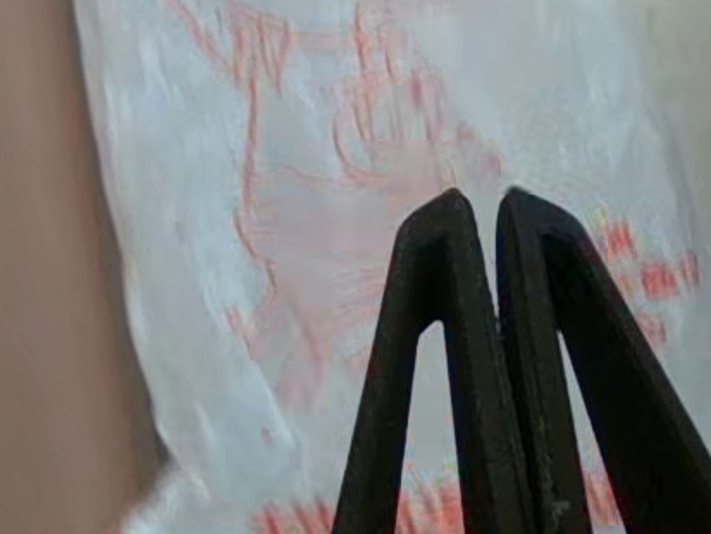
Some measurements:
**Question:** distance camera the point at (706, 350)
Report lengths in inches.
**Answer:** Close to 25.5 in.

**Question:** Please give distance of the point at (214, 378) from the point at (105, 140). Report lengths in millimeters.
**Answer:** It comes to 144 mm.

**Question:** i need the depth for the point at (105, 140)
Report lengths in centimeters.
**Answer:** 59.7 cm, roughly.

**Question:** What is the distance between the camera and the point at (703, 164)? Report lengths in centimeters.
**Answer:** I'd estimate 75.7 cm.

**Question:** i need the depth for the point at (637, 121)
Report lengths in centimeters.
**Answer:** That's 70.0 cm.

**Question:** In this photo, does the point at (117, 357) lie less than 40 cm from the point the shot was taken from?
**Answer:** No

